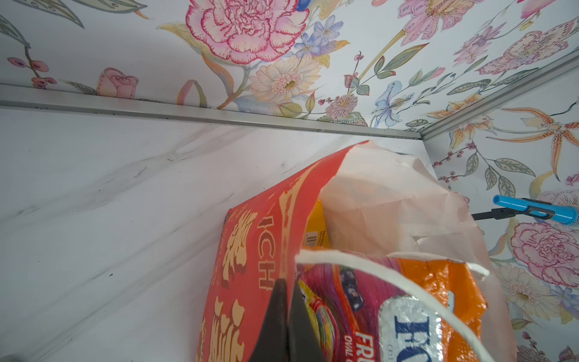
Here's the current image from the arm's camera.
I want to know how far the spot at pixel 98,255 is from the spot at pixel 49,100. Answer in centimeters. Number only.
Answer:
21.5
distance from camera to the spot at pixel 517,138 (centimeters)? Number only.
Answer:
59.0
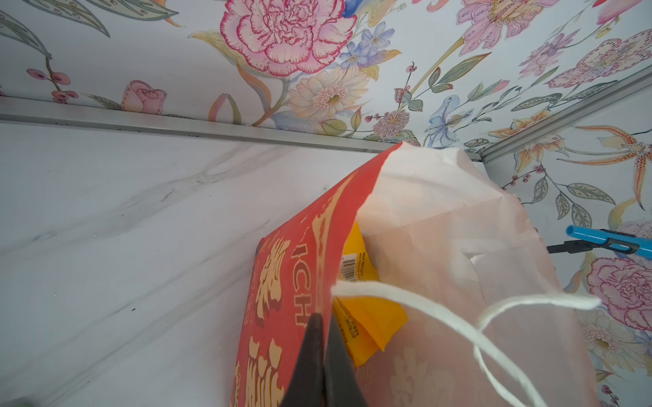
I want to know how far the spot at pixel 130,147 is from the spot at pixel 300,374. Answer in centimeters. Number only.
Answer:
35.4
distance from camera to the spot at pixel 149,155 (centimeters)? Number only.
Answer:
30.4
